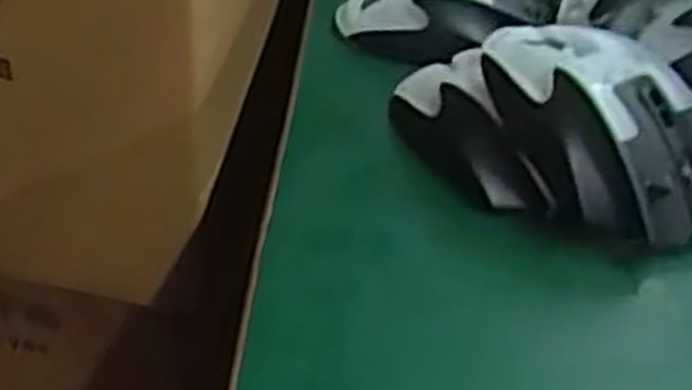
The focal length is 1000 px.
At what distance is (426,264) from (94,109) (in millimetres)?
230

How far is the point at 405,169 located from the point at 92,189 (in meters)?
0.23

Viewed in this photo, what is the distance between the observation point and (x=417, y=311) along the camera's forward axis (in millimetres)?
371

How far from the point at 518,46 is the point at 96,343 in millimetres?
422

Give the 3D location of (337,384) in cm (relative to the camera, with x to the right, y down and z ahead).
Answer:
(-0.3, 6.4, 34.3)

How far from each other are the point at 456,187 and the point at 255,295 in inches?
3.88

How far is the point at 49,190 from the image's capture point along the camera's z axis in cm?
58.7

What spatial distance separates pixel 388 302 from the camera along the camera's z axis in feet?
1.23

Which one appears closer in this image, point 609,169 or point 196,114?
point 609,169

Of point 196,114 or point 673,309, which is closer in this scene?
point 673,309

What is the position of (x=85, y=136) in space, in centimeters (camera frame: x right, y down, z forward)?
(-14.5, -3.2, 54.9)

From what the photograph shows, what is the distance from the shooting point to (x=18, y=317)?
71.1cm

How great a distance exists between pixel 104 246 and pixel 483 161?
0.936 feet

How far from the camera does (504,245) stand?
15.52 inches

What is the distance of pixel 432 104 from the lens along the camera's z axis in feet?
1.43

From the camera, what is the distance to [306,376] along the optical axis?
0.35m

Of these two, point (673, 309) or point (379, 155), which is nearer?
point (673, 309)

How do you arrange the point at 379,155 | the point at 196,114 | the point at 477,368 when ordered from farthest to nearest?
the point at 196,114, the point at 379,155, the point at 477,368

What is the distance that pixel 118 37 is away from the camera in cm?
48.6

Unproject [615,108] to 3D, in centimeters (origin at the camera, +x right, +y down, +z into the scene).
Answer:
(10.3, -3.3, 38.9)

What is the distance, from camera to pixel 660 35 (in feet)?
1.46

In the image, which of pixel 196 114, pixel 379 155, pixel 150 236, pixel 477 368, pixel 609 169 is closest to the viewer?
pixel 477 368
